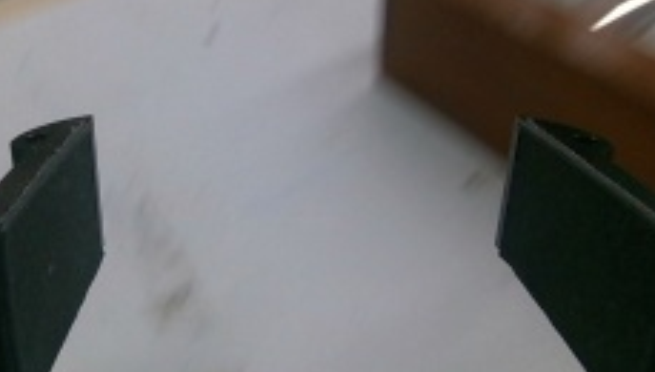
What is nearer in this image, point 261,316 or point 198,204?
point 261,316

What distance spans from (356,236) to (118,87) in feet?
0.47

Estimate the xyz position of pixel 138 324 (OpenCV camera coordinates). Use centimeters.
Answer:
(-6.2, 4.6, 20.1)

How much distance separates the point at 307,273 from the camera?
216 millimetres

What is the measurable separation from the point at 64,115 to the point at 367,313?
0.550 ft

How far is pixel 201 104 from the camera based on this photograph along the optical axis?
0.28 m

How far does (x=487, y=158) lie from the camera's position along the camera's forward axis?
25.2cm

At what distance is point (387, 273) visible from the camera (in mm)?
216

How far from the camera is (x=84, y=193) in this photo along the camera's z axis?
94 mm

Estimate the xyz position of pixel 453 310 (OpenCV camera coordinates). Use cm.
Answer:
(3.9, 3.9, 20.7)

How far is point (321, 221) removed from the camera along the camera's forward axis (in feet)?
0.76

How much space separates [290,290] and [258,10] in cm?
18.1

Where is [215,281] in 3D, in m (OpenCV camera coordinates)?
(-0.039, 0.033, 0.213)

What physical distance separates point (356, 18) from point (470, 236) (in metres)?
0.15

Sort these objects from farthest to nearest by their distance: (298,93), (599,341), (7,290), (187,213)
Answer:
(298,93)
(187,213)
(599,341)
(7,290)

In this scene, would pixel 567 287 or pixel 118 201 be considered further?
pixel 118 201

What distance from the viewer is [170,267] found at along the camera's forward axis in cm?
21.6

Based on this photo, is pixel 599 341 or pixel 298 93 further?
pixel 298 93

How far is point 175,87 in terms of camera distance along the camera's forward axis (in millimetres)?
288

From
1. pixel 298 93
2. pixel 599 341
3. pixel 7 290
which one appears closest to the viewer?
pixel 7 290

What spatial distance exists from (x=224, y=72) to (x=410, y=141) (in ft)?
0.32

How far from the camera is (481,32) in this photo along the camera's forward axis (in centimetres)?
22.5

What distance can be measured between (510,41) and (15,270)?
0.19 metres
